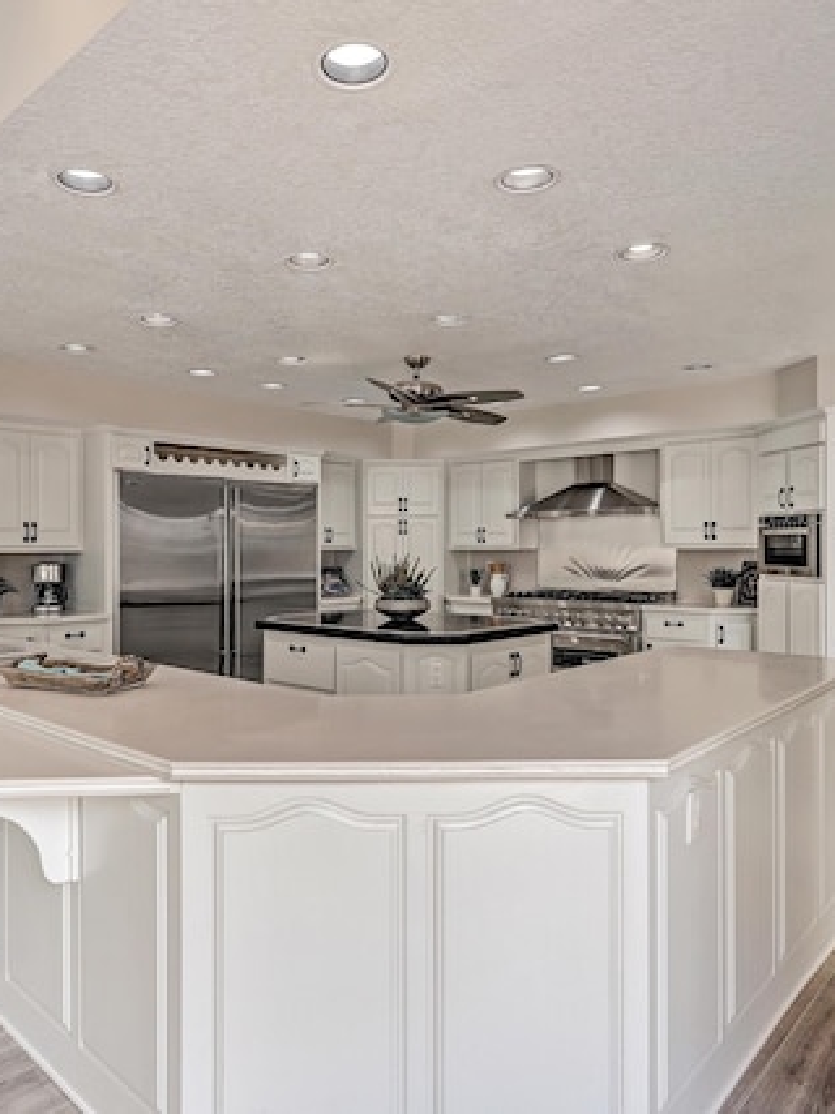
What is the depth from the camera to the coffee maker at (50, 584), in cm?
526.6
